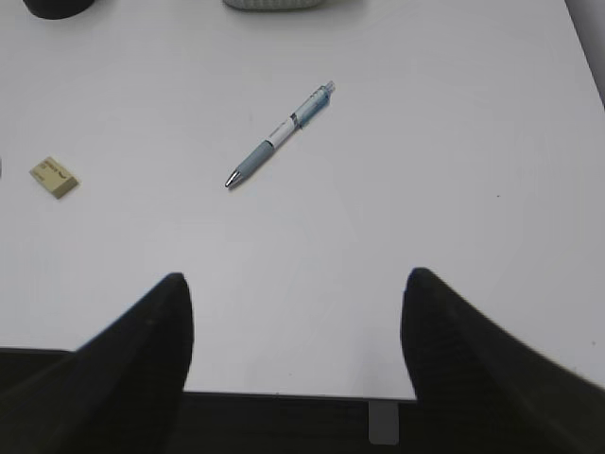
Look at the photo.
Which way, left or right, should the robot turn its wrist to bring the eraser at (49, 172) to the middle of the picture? Left
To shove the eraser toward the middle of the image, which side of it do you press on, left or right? Left
